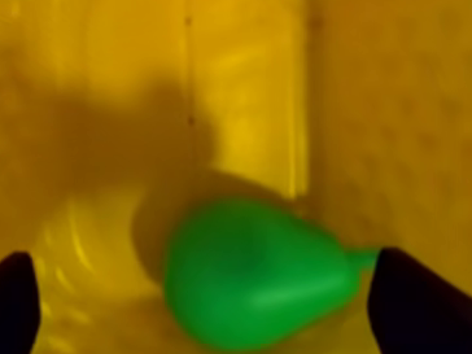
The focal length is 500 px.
<question>Straight-line distance, the pear near x=249, y=272 to the yellow basket near x=411, y=123?</question>
<answer>Around 8.7 centimeters, point to point.</answer>
<question>will need to grip the pear, how wide is it</question>
<answer>I'd say 7.3 centimeters.</answer>
<question>depth of the pear</question>
<answer>Close to 19.1 centimeters.</answer>
<question>How far is the yellow basket from me, looking through this camera?</question>
<answer>It's roughly 18.6 centimeters from the lens.</answer>
